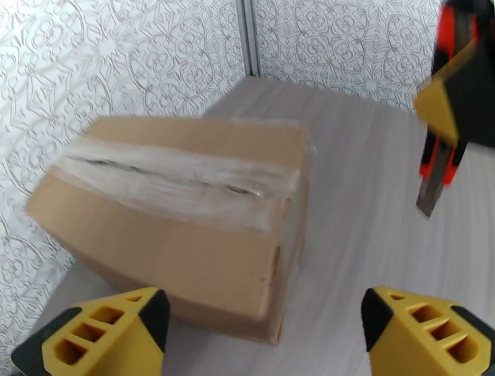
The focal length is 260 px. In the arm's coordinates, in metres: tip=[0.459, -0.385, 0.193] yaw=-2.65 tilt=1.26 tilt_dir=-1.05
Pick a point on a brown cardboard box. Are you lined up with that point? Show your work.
Brown cardboard box: pixel (224, 276)
Going straight down, the gripper lands at: (281, 352)
Offset right in the image ≈ -0.022 m
Offset up in the image ≈ 0.021 m
Image right, in the arm's axes = (cos(yaw), sin(yaw)) = (cos(-2.65), sin(-2.65)) = (-0.882, -0.472)
Image up, in the arm's axes = (-sin(yaw), cos(yaw)) = (0.472, -0.882)
Move = offset right × image right + offset up × image up = -0.022 × (-0.882, -0.472) + 0.021 × (0.472, -0.882) = (0.029, -0.008) m
New position = tip + move = (0.459, -0.385) + (0.029, -0.008) = (0.488, -0.393) m
Distance to move = √(0.029² + (-0.008)²) = 0.030 m
Lined up (within 0.02 m)? 0.030 ≥ 0.02, so no
